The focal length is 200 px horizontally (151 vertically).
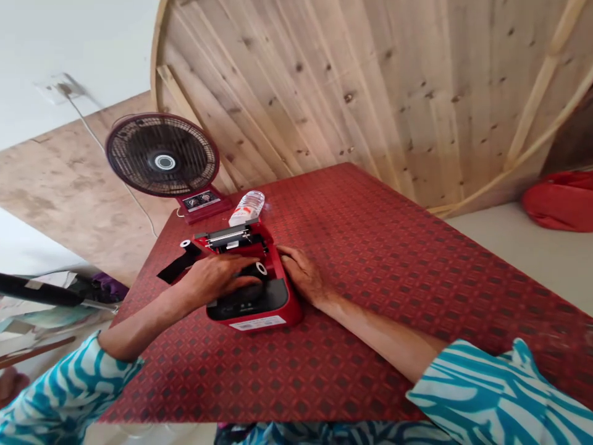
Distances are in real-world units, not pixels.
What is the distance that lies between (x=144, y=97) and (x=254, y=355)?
39.47 inches

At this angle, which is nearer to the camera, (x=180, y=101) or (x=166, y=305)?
(x=166, y=305)

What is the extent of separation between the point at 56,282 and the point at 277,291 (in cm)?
188.4

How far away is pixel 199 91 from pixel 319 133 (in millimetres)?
466

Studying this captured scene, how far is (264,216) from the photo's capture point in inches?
22.61

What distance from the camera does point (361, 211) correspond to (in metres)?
0.523

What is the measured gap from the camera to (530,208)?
1.426m

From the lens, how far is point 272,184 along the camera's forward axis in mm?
735

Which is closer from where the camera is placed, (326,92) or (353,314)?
(353,314)

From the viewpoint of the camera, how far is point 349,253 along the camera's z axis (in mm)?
425

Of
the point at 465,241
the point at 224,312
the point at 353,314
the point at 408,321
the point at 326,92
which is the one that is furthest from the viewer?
the point at 326,92

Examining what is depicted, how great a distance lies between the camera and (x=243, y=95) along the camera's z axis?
643mm

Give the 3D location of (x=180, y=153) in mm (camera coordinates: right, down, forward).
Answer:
(-394, -312, 602)

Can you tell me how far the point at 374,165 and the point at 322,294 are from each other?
2.899ft

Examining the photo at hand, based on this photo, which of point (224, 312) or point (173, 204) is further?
point (173, 204)

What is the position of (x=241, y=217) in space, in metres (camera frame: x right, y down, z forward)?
(-0.146, -0.018, 0.505)

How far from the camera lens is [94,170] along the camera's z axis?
0.656 meters

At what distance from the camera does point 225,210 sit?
634 mm

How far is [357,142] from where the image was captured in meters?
0.888

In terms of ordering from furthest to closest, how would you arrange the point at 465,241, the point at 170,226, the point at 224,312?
the point at 170,226
the point at 465,241
the point at 224,312

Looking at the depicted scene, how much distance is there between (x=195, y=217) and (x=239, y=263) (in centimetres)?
44.8

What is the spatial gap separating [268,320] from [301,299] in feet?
0.286

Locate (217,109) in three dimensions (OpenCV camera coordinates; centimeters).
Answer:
(-27.4, -52.5, 64.3)
